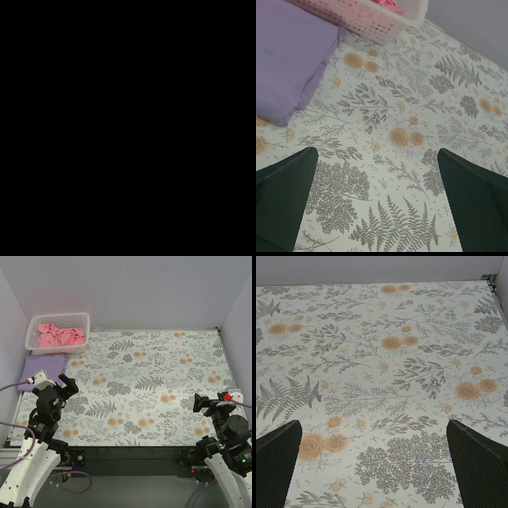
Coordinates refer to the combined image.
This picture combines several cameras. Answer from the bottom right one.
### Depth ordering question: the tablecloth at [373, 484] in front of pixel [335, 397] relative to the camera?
yes

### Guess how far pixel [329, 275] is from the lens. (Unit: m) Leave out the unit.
0.702

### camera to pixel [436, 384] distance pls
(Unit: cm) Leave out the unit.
45.9

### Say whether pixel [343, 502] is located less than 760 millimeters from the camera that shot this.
yes

